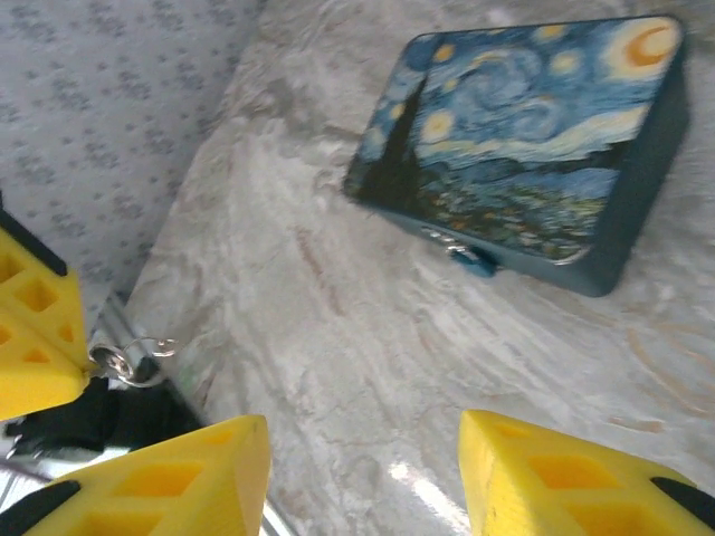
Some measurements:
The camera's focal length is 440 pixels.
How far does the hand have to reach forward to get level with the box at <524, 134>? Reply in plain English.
Something like 167mm.
